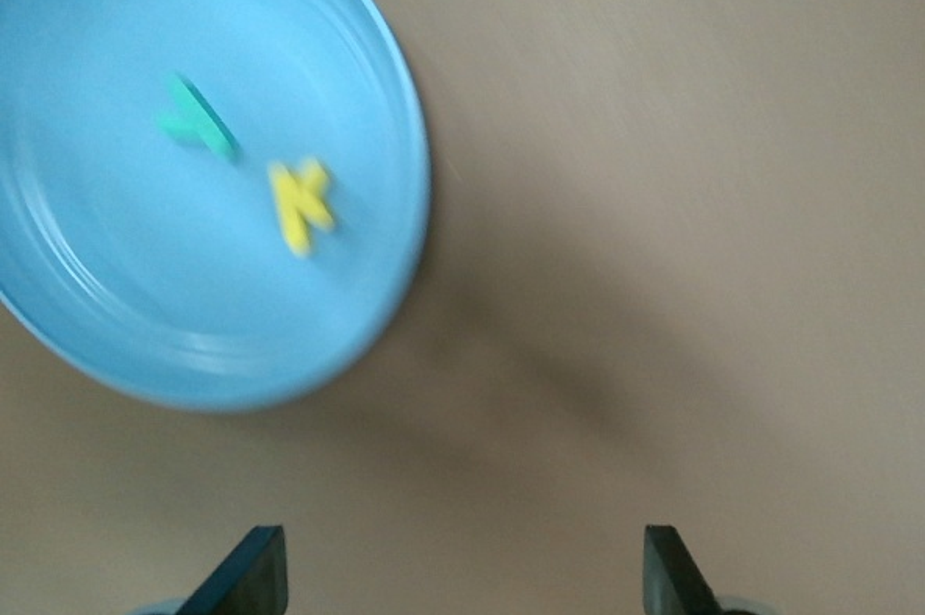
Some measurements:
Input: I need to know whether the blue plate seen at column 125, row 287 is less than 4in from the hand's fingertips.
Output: No.
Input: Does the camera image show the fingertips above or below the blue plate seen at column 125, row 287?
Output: Below.
